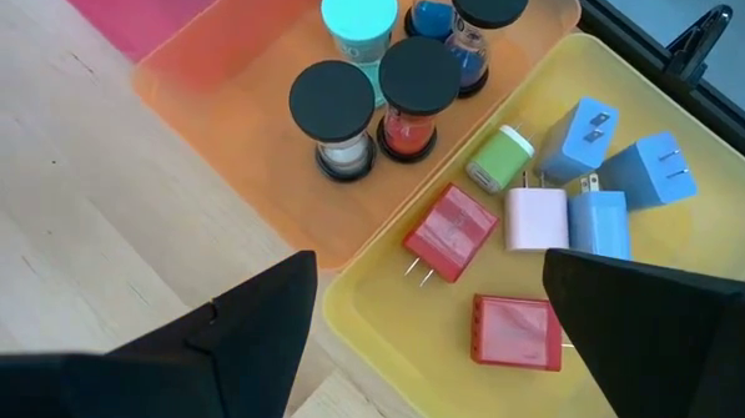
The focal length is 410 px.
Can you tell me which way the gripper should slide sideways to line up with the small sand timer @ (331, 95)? left
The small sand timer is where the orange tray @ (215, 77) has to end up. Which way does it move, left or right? right
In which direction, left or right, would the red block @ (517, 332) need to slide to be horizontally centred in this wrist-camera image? left
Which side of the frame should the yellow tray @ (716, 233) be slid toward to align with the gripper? left
